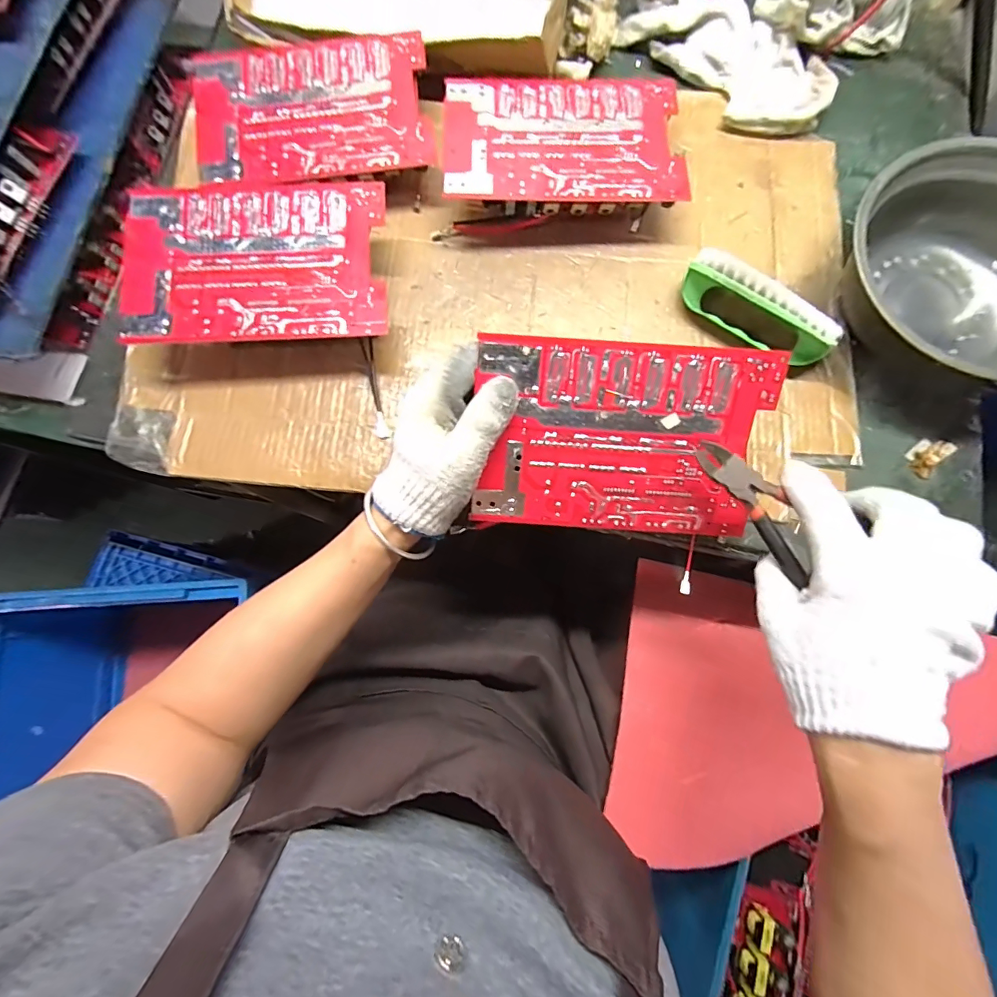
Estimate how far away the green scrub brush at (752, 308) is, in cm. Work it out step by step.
Edges: (688, 266), (831, 351)
Physical span parallel to the image plane ~ 13.0 cm
Span in the image = sqrt((831 - 688)**2 + (351 - 266)**2) = 166 px
Focal length ~ 440 px
Distance = focal length * physical span / span in the image = 440 * 13.0 / 166 = 34.5 cm
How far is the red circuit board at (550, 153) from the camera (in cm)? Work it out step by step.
Edges: (442, 158), (685, 158)
Physical span parallel to the image plane ~ 21.2 cm
Span in the image = 685 - 442 = 243 px
Distance = focal length * physical span / span in the image = 440 * 21.2 / 243 = 38.4 cm
